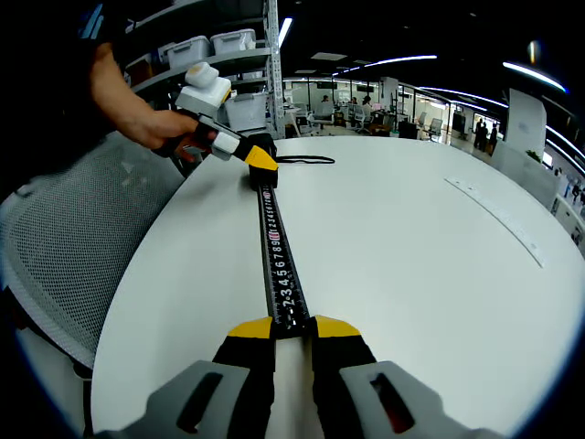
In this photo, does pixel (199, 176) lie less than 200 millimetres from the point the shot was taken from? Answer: No
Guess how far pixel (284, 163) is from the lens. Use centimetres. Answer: 41.0
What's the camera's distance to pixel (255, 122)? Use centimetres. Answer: 114.7
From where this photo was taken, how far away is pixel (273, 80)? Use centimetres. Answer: 84.7
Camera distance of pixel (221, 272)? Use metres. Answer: 0.168
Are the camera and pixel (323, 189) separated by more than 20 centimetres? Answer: Yes
